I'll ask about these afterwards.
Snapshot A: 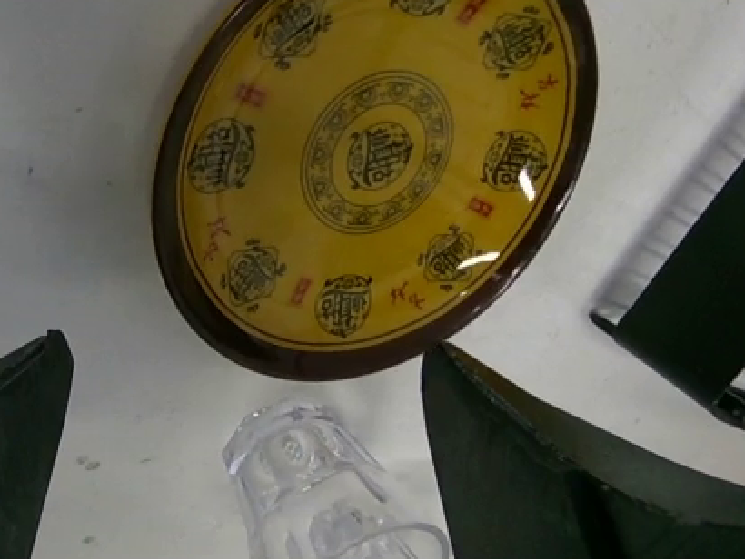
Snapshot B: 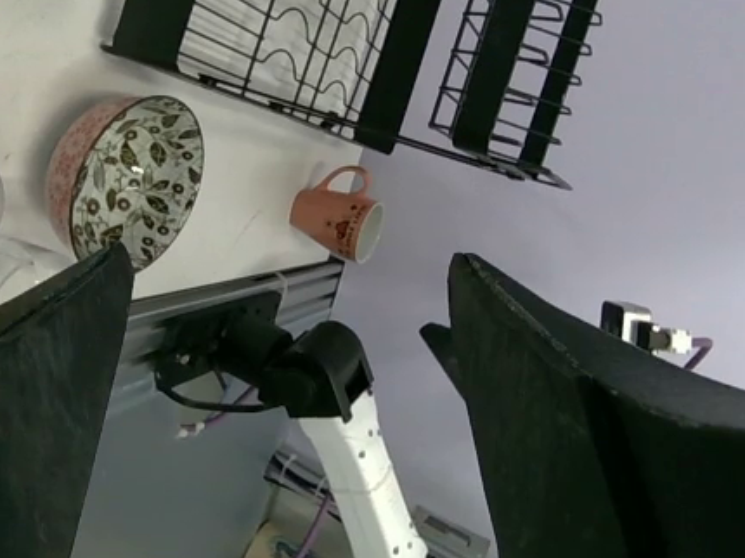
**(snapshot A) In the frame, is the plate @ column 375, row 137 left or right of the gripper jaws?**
right

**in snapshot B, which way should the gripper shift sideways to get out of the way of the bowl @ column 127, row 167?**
right

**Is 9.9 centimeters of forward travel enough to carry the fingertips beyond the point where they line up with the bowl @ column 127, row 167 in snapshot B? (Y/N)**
N.

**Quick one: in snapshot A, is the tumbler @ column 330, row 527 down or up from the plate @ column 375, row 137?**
down

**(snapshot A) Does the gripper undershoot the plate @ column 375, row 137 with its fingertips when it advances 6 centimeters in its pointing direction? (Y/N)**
Y.

